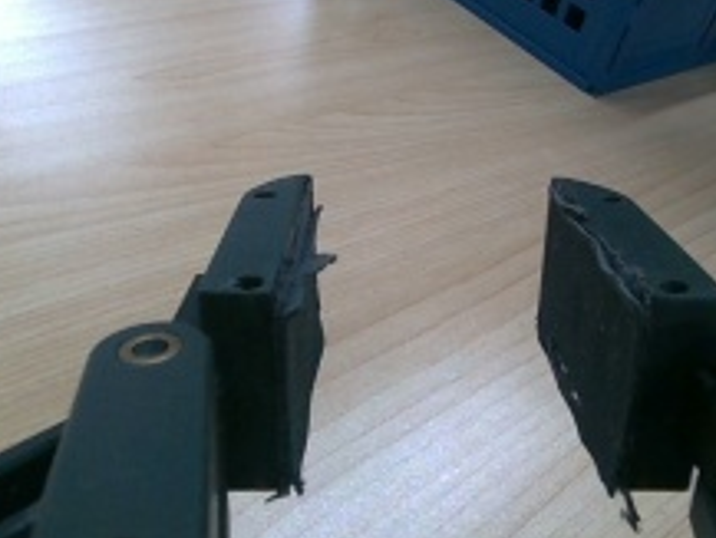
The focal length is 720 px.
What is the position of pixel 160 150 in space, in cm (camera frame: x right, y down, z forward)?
(-7.5, -4.5, 27.5)

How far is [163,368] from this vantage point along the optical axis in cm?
7.3

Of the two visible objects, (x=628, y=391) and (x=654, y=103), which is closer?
(x=628, y=391)

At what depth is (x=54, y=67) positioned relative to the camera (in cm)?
30.2

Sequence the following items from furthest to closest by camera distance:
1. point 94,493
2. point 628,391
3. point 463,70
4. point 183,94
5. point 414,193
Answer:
point 463,70 → point 183,94 → point 414,193 → point 628,391 → point 94,493

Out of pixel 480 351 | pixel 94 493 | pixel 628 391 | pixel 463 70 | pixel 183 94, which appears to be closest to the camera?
pixel 94 493

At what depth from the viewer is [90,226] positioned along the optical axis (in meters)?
0.241

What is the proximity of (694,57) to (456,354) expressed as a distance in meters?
0.277

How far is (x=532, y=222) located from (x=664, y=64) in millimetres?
171

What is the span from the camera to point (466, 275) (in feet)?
0.830

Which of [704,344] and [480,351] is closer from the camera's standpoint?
[704,344]

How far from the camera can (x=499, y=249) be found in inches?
10.44

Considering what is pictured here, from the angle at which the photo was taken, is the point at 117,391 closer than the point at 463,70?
Yes

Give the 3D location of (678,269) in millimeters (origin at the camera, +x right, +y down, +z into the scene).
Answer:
(36, 0, 80)

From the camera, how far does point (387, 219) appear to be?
10.52 inches

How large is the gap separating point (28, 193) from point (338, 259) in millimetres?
108

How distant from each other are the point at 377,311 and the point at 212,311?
0.509 ft

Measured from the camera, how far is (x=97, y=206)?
248mm

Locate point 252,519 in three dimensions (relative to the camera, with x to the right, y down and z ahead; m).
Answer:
(-0.026, 0.062, 0.180)

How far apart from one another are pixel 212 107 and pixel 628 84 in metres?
0.219

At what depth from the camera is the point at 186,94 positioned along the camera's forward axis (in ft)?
0.997

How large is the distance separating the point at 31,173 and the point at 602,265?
0.224 meters

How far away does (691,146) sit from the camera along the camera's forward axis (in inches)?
13.46
